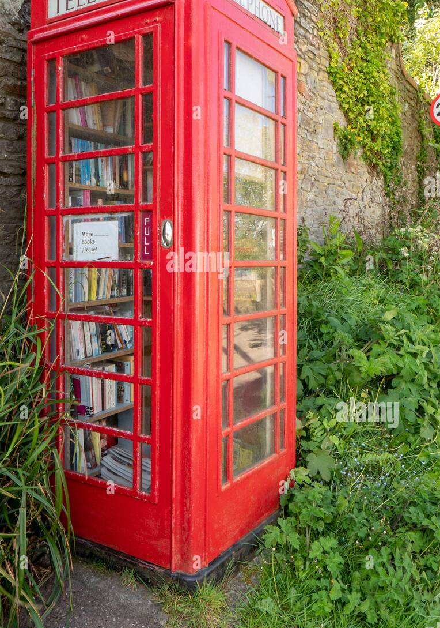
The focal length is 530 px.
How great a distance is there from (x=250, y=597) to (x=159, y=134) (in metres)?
2.13

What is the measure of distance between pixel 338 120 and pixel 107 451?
19.1 ft

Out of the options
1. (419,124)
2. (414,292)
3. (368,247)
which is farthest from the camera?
(419,124)

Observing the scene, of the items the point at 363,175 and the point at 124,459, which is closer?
the point at 124,459

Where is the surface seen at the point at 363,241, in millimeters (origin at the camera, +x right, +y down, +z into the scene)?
(1817, -928, 6778)

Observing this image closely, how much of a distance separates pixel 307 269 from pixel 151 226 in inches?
132

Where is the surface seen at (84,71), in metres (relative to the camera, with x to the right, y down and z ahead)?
(-0.69, -1.23, 2.61)

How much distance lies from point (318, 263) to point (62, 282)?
334cm

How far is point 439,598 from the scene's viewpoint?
2.50 m

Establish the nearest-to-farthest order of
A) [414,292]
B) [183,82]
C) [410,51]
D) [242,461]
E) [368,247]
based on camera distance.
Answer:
[183,82] → [242,461] → [414,292] → [368,247] → [410,51]

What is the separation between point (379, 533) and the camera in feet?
8.92

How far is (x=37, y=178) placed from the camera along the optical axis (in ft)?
9.05

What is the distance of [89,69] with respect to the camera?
2585mm

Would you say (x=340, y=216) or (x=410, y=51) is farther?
(x=410, y=51)

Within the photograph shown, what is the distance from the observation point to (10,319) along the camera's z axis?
281 centimetres

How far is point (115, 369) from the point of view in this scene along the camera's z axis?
2683mm

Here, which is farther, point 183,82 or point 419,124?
point 419,124

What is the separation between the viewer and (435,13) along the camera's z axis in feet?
43.5

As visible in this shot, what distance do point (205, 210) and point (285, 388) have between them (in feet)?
4.27

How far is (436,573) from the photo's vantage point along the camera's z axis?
264 centimetres

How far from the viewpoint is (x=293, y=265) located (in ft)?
10.7

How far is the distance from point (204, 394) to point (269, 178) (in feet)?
4.22

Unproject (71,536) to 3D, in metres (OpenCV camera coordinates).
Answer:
(-0.75, 1.12, 2.70)
